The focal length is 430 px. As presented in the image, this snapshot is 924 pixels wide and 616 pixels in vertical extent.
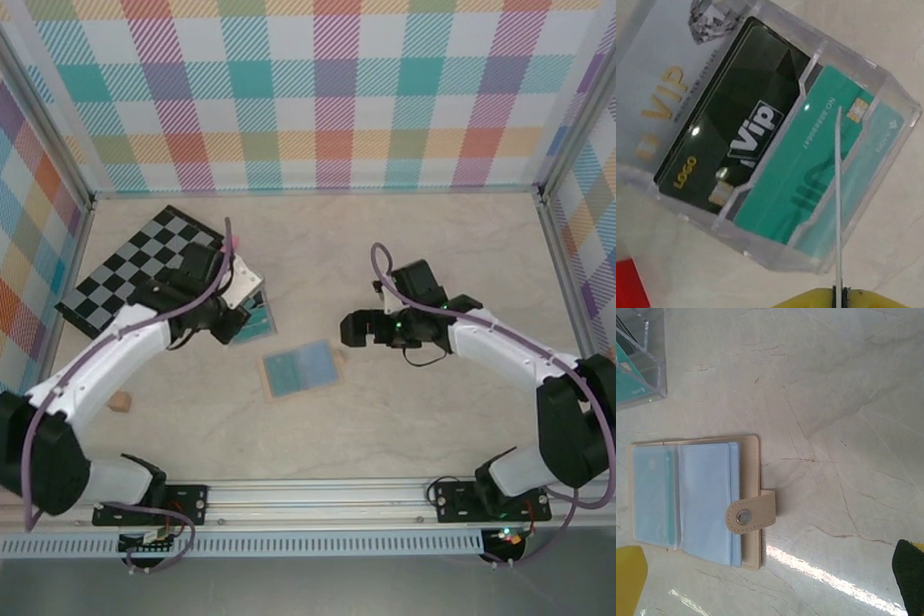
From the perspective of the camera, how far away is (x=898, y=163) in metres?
0.224

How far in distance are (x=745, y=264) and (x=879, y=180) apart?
0.088 metres

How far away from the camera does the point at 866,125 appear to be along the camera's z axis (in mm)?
193

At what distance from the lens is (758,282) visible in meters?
0.243

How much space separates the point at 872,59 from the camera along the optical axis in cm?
23.2

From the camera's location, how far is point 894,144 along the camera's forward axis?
21.7cm

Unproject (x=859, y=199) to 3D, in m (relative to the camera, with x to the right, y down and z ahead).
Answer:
(0.047, 0.024, 0.223)

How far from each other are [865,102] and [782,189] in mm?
56

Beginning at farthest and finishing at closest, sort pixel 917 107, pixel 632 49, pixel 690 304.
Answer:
pixel 690 304 → pixel 917 107 → pixel 632 49

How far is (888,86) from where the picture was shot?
189mm

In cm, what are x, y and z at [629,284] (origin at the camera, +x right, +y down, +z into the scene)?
(-7.6, 7.2, 25.3)

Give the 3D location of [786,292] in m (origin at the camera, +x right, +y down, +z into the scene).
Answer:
(0.010, 0.075, 0.238)

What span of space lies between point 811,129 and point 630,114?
8.0cm

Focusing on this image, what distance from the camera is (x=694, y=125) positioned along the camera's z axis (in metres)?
0.195

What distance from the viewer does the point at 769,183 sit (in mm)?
199

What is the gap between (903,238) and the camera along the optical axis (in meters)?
0.221

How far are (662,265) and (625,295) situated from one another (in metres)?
0.024

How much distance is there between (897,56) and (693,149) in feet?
0.387

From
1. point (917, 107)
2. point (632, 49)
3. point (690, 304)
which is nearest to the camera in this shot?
point (632, 49)

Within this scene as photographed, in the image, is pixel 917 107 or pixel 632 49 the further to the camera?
pixel 917 107

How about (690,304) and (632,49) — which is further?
(690,304)

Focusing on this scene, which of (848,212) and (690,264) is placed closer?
(848,212)

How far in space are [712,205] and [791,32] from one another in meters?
0.088
